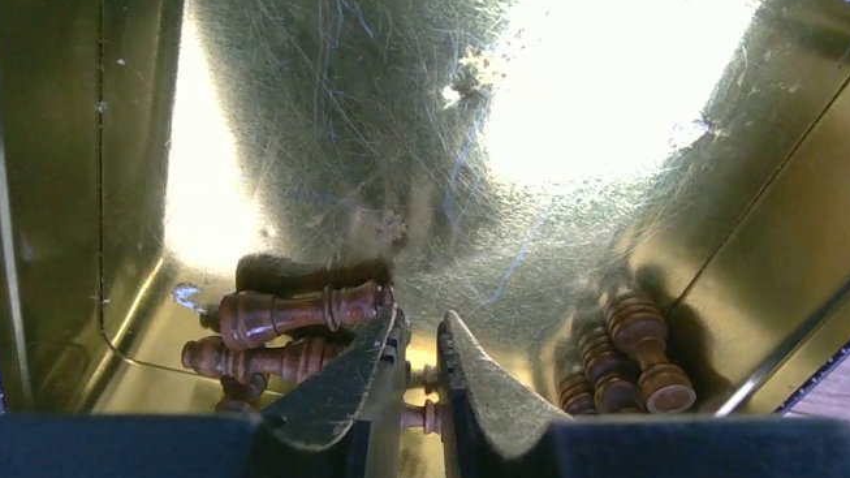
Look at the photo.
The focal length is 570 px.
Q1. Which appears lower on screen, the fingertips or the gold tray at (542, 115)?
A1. the fingertips

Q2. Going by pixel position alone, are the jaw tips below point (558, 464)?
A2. no

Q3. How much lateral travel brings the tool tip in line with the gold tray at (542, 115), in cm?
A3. 3.0 cm right

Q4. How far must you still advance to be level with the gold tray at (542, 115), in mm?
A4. 31 mm

